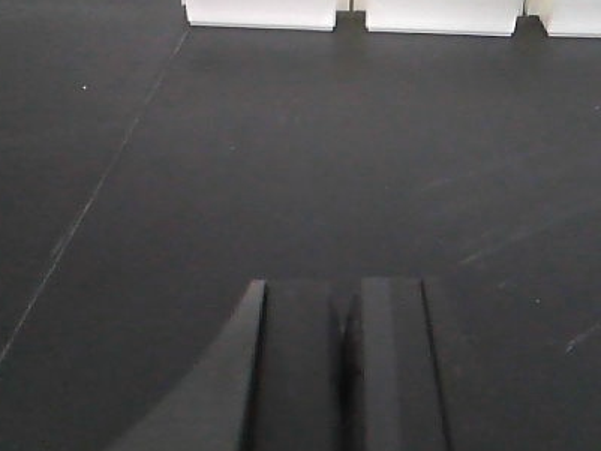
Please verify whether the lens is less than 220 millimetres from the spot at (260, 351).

Yes.

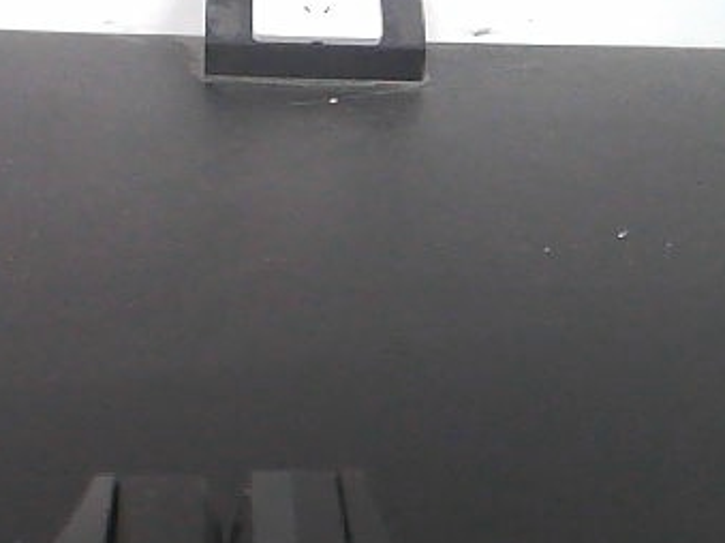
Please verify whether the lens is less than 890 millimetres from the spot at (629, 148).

Yes.

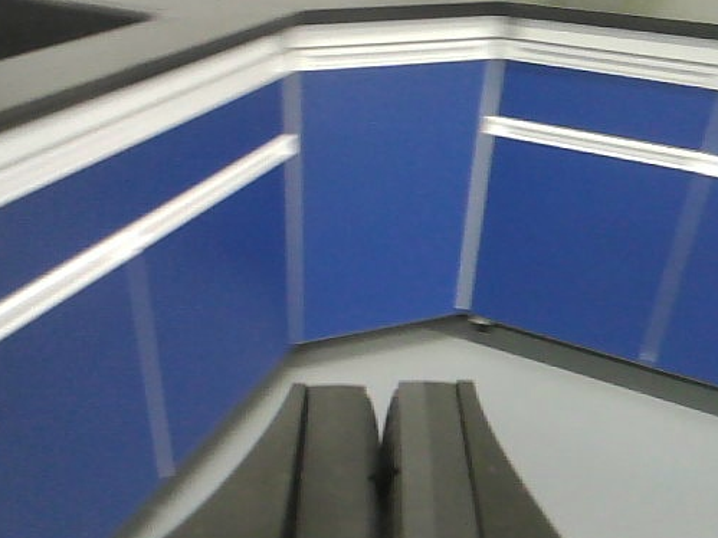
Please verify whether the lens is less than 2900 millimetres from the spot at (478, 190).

Yes.

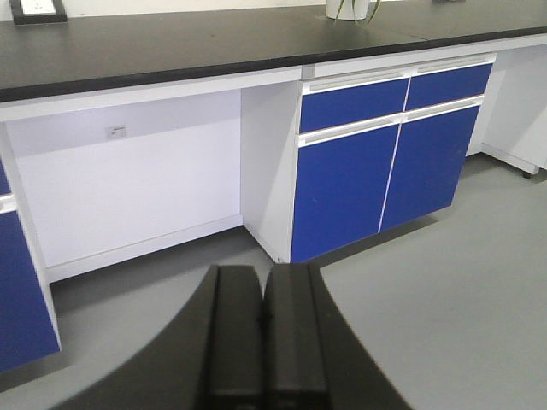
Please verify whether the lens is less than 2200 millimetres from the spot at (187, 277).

Yes.

